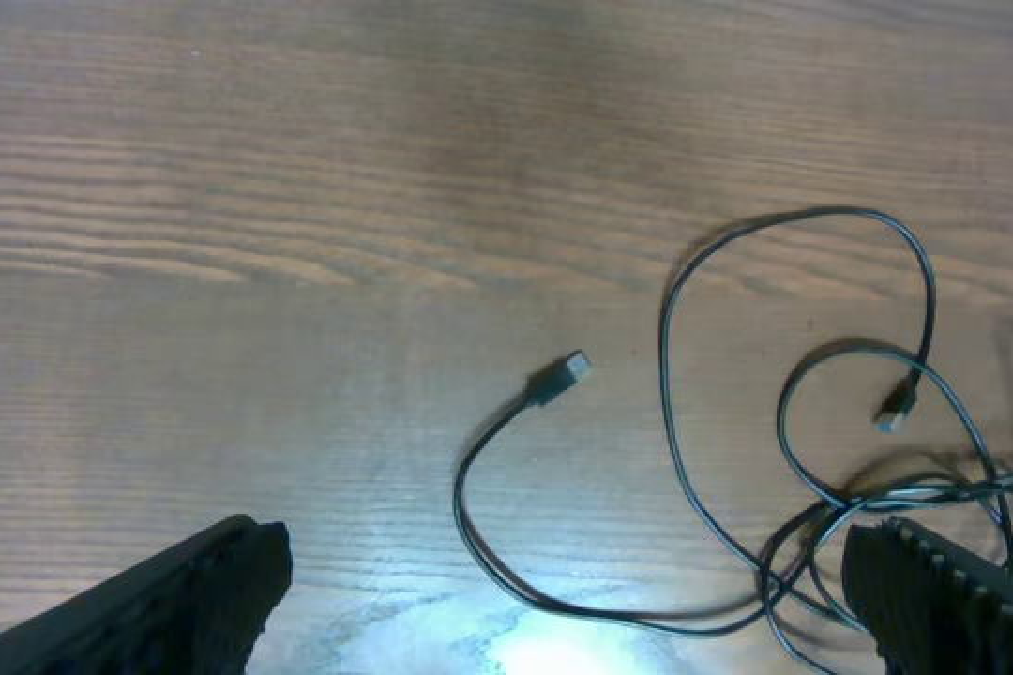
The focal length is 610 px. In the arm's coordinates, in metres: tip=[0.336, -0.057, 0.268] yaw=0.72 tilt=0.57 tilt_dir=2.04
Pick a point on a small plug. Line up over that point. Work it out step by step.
Small plug: pixel (559, 375)
Spot straight below the gripper: (497, 438)
Error right in the picture ≈ 0.037 m
Error up in the picture ≈ 0.038 m
Picture right, in the arm's axes = (cos(yaw), sin(yaw)) = (cos(0.72), sin(0.72)) = (0.752, 0.659)
Picture up, in the arm's axes = (-sin(yaw), cos(yaw)) = (-0.659, 0.752)
Move = error right × picture right + error up × picture up = 0.037 × (0.752, 0.659) + 0.038 × (-0.659, 0.752) = (0.003, 0.053) m
Goal = tip + move = (0.336, -0.057) + (0.003, 0.053) = (0.339, -0.004) m
Length of the move = √(0.003² + 0.053²) = 0.053 m
Lined up before moving (within 0.02 m)? 0.053 ≥ 0.02, so no
